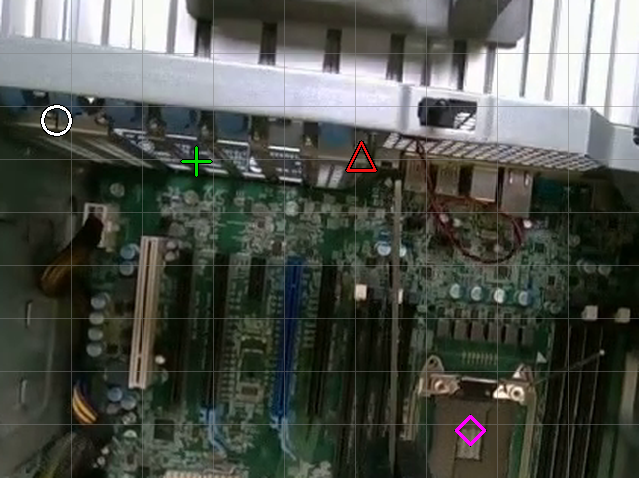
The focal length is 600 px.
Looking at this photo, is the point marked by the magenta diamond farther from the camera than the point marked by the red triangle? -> Yes
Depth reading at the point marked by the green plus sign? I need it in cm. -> Maybe 30.0 cm.
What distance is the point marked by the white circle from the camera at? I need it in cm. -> The point marked by the white circle sits about 24.0 cm away.
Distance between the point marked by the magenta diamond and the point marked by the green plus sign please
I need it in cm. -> Best guess: 22.1 cm.
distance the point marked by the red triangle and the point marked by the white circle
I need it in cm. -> Looks like 12.0 cm.
